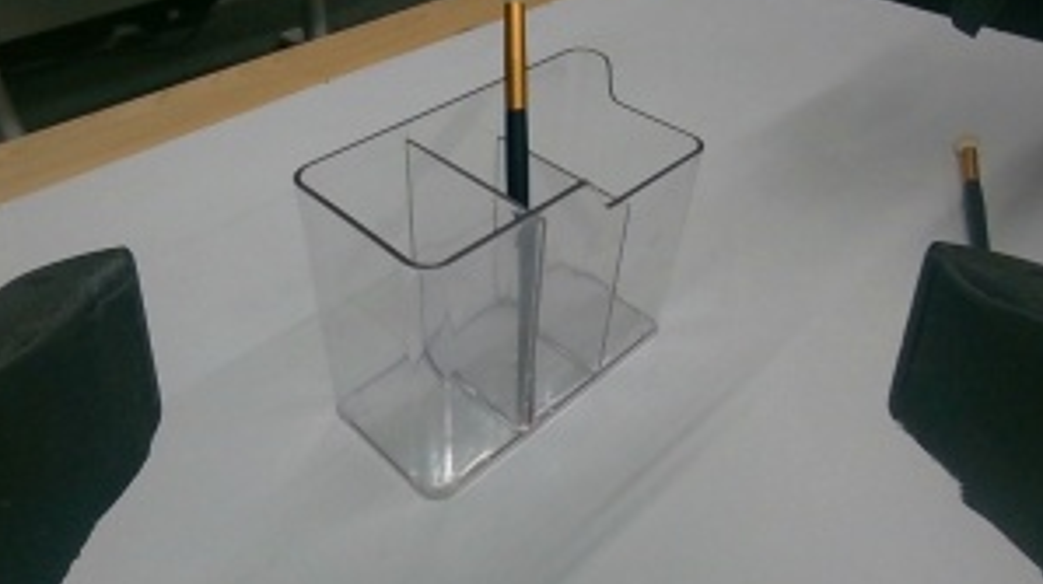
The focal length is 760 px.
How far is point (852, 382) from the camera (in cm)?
29.6
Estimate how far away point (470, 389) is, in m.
0.23
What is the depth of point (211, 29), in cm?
217.3
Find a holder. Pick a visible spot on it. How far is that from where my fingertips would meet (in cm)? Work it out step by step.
Where the fingertips would meet: pixel (505, 275), depth ~ 10.8 cm
Holder: pixel (491, 298), depth ~ 21.1 cm
Forward = object depth - fingertip depth = 21.1 - 10.8 = 10.3 cm
Right of the fingertips ~ 0.1 cm
Down from the fingertips ~ 0.2 cm
Distance = sqrt(forward**2 + right**2 + down**2) = sqrt(10.3**2 + 0.1**2 + 0.2**2) = 10.3 cm
